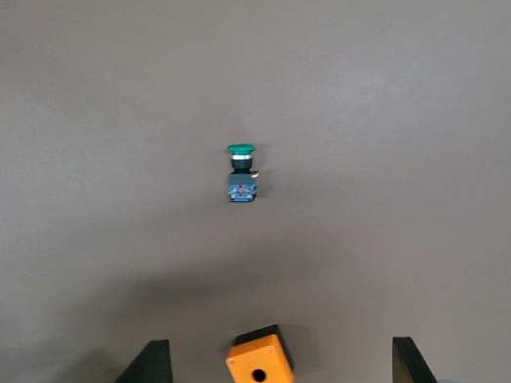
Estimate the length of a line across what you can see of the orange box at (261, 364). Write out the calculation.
True size ≈ 8.4 cm
Opposite edges: (232, 374), (288, 356)
Size in the image = √((288 - 232)² + (374 - 356)²) = 59 px
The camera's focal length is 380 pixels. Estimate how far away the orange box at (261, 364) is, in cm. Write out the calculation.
Distance from the camera = focal length × true size / size in the image = 380 × 8.4 / 59 = 54.1 cm
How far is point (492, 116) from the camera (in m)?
0.513
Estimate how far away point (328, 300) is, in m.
0.575
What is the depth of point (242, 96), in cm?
52.2
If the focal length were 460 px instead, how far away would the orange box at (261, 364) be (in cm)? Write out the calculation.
Distance from the camera = focal length × true size / size in the image = 460 × 8.4 / 59 = 65.5 cm
